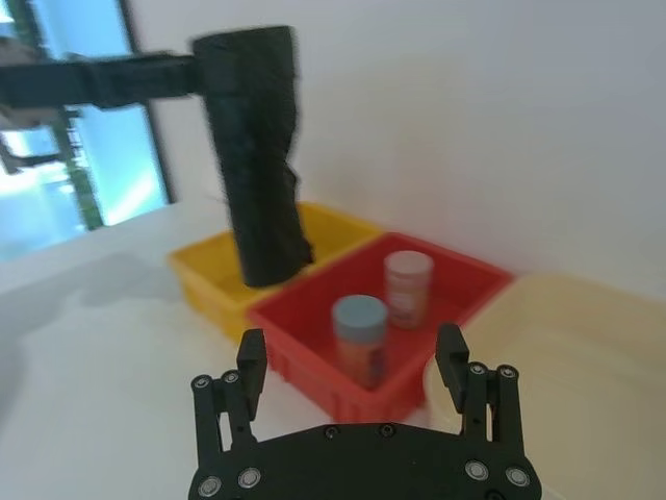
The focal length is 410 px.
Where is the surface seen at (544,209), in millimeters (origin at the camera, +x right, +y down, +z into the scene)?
(223, -42, 432)

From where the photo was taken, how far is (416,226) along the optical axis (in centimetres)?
55.3

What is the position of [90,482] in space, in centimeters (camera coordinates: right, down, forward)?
(-21.0, 20.0, 34.8)

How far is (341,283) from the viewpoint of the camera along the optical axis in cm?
50.0

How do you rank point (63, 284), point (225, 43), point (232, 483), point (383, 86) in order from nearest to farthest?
point (232, 483), point (225, 43), point (383, 86), point (63, 284)

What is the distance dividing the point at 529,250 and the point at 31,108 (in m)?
0.47

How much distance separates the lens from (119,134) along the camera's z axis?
4.094 feet

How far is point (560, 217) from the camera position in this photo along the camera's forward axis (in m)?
0.42

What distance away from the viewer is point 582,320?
430 mm

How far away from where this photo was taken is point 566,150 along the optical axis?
15.51 inches

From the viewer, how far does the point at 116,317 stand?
1.761 feet

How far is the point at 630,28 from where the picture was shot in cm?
32.6

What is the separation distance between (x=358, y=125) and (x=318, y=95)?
0.08 m

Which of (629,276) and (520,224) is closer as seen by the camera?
(629,276)

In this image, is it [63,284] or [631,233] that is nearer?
[631,233]

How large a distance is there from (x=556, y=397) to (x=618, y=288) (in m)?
0.13

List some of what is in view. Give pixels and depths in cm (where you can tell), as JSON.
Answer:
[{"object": "dark hanging cylinder", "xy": [255, 177]}, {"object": "pill bottle", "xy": [351, 349], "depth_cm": 37.8}]

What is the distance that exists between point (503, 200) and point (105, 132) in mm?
1320
